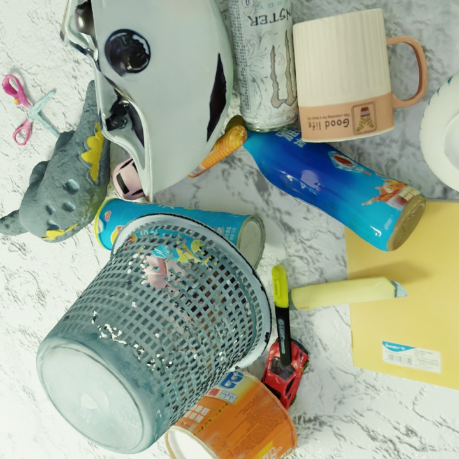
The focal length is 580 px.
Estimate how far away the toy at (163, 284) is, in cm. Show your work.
Opposite edges: (149, 255), (194, 331)
True span across the line of sight ≈ 12.1 cm
Apparent span = √((194 - 149)² + (331 - 255)²) = 88 px
Depth = focal length × true span / apparent span = 580 × 12.1 / 88 = 79.8 cm
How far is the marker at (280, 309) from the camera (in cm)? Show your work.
Opposite edges: (278, 264), (287, 365)
True span across the line of sight ≈ 12.2 cm
Apparent span = √((287 - 278)² + (365 - 264)²) = 101 px
Depth = focal length × true span / apparent span = 580 × 12.2 / 101 = 70.1 cm
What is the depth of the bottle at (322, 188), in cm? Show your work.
Opposite edges: (244, 141), (415, 228)
True span across the line of sight ≈ 19.4 cm
Apparent span = √((415 - 244)² + (228 - 141)²) = 192 px
Depth = focal length × true span / apparent span = 580 × 19.4 / 192 = 58.6 cm
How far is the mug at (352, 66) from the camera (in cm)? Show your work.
Opposite edges: (295, 75), (427, 75)
True span across the line of sight ≈ 12.0 cm
Apparent span = 427 - 295 = 132 px
Depth = focal length × true span / apparent span = 580 × 12.0 / 132 = 52.7 cm
